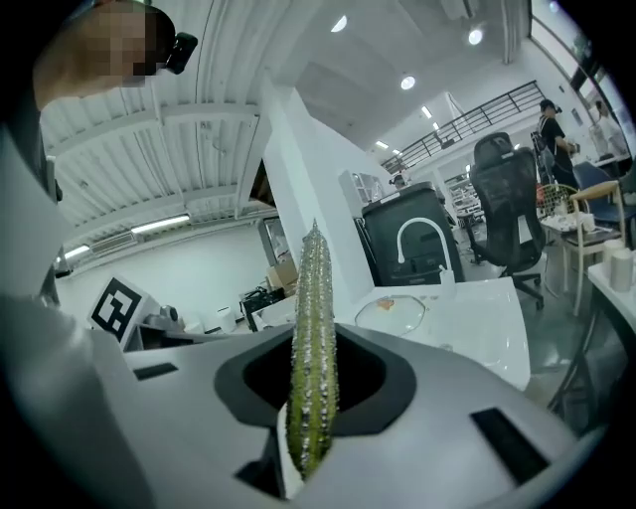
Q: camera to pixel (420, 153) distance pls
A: Pixel (420, 153) sits about 4.41m away.
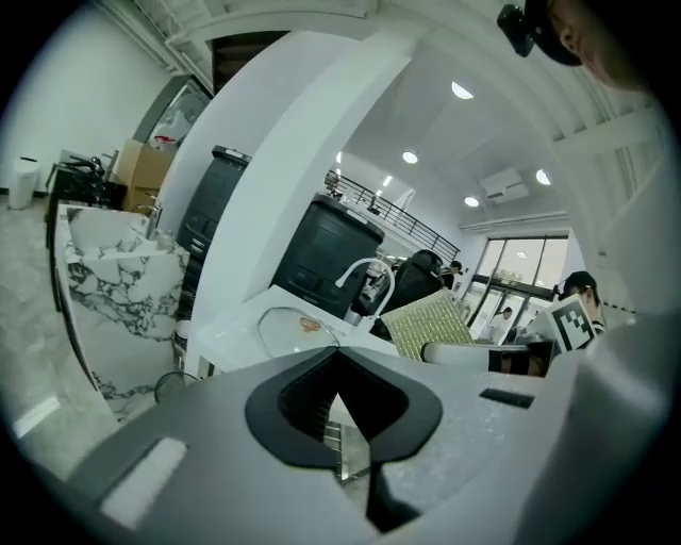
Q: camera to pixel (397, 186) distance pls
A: Pixel (397, 186) sits about 6.04m away.
